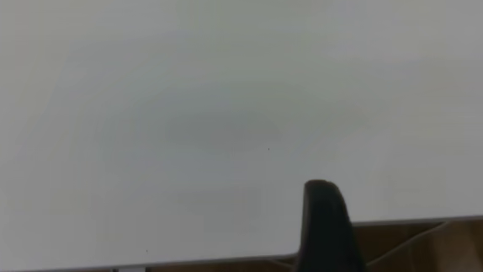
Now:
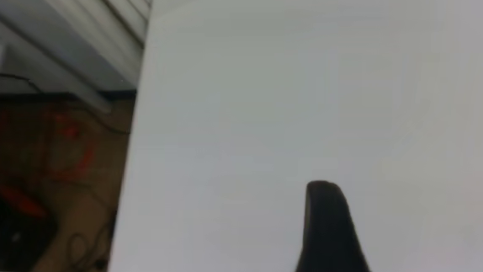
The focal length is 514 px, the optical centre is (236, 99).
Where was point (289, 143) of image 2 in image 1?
[100, 30]
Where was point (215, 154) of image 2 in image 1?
[5, 46]
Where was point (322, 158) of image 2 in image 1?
[141, 44]
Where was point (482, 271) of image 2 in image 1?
[316, 146]
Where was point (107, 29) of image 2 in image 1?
out of view
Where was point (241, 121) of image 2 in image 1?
[40, 9]
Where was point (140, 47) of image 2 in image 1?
out of view
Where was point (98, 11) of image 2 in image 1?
out of view
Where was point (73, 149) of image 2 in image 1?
out of view
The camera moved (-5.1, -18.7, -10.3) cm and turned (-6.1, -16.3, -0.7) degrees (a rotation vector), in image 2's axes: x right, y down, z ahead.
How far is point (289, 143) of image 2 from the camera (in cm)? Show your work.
Match in image 1: (100, 30)
Lens distortion: small
Without the rotation = (100, 30) rotated by (6.1, 16.3, 0.7) degrees = (249, -25)
Shift in y = -25 - 143 = -168 px
Pixels from centre = -25 - 99 = -124 px
Depth = (focal length * move down - pixels from centre * move ahead) / shift = (514 * (-18.7) - (-124) * (-10.3)) / (-168) = (-9611.8 - 1277.2) / (-168) = -10889 / (-168) = 64.8 cm
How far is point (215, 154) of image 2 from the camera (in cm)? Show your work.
Match in image 1: (5, 46)
Lens distortion: small
Without the rotation = (5, 46) rotated by (6.1, 16.3, 0.7) degrees = (163, -6)
Shift in y = -6 - 154 = -160 px
Pixels from centre = -6 - 99 = -105 px
Depth = (focal length * move down - pixels from centre * move ahead) / shift = (514 * (-18.7) - (-105) * (-10.3)) / (-160) = (-9611.8 - 1081.5) / (-160) = -10693.3 / (-160) = 66.8 cm
